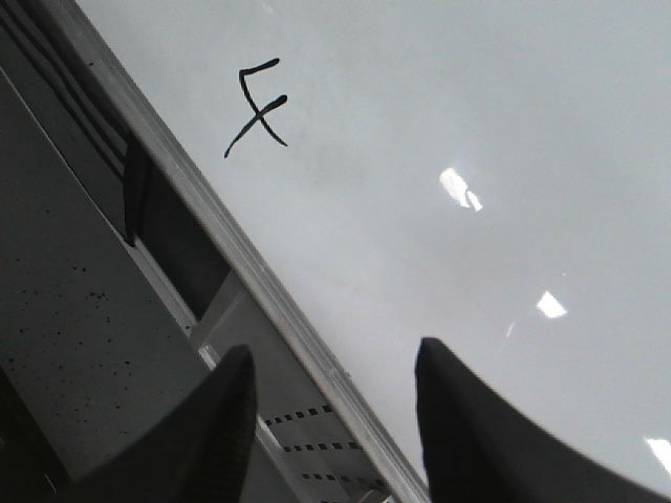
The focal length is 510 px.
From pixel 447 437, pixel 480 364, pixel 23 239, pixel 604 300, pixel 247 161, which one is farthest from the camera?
pixel 23 239

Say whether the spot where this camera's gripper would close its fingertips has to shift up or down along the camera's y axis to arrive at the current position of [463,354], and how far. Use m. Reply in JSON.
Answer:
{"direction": "down", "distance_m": 0.030}

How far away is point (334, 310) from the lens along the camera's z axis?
0.30 m

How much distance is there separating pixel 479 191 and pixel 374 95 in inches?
2.93

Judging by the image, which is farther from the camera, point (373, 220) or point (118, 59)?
point (118, 59)

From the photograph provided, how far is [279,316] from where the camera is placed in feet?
0.99

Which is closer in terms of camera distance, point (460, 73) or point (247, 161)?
point (460, 73)

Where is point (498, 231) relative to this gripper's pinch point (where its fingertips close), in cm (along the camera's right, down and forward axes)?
(8.0, -3.7, 14.4)

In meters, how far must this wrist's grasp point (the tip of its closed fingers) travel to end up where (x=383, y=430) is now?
0.20

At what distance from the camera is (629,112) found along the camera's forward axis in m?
0.23

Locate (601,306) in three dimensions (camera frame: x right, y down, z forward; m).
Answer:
(0.127, 0.032, 0.251)

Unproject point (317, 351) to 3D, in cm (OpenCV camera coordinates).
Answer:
(-1.3, 6.5, 30.2)

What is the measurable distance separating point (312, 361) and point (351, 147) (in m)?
0.13

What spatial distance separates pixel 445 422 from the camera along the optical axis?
93 mm

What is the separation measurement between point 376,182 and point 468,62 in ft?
0.25

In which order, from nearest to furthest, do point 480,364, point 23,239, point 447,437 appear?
point 447,437
point 480,364
point 23,239

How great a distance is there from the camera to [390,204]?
0.912ft

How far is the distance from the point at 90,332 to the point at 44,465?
0.25 metres

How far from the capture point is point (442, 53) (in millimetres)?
258

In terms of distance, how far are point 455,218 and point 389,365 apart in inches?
3.61

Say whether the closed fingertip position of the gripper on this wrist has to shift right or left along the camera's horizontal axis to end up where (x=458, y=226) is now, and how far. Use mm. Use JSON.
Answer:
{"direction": "right", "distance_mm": 61}

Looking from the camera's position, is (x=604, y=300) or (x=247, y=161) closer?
(x=604, y=300)

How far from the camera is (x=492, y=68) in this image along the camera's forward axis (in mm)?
251

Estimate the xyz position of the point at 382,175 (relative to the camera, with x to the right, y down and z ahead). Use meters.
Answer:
(0.023, -0.035, 0.277)

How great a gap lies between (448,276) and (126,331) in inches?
35.72

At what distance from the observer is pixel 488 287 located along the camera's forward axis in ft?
0.88

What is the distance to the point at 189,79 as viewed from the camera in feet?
1.00
